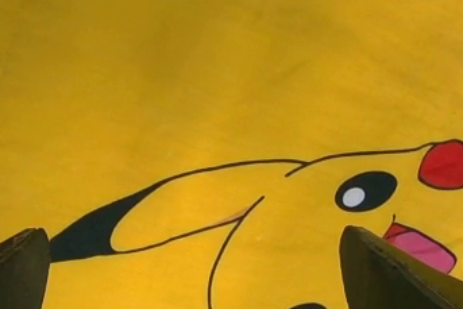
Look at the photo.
**Question:** Does the end effector have to travel left to line up with the yellow cloth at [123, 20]?
[A] No
[B] Yes
**Answer:** [B] Yes

**Question:** how far forward along the tool axis is the yellow cloth relative to the finger tips
[A] 195 mm
[B] 421 mm
[C] 90 mm
[D] 42 mm
**Answer:** [C] 90 mm

